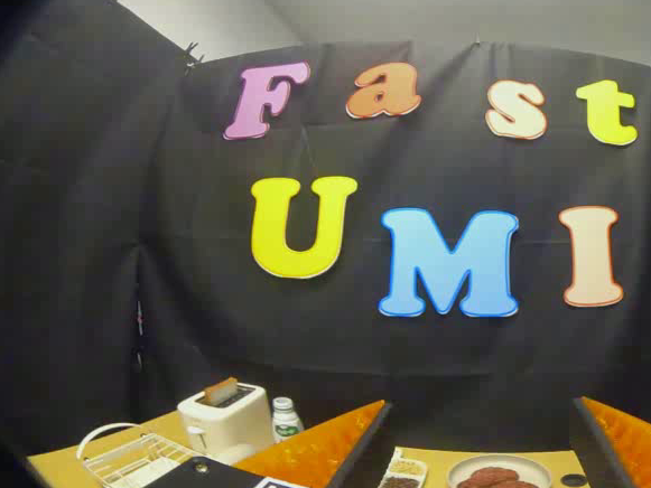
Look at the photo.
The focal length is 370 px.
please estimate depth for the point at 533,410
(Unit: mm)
682 millimeters
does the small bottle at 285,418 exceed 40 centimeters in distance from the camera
Yep
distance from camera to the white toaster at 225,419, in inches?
22.8 inches
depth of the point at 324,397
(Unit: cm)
88.5 centimeters
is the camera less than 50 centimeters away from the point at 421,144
Nope
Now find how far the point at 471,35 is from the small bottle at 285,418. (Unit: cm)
185.7 centimeters
